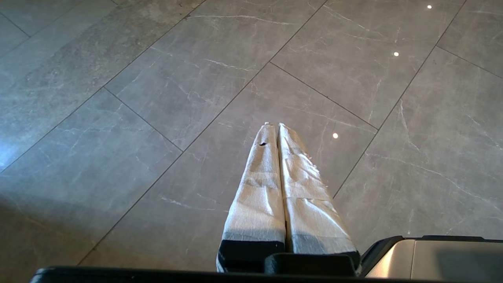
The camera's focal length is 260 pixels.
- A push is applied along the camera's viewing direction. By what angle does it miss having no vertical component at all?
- About 67°
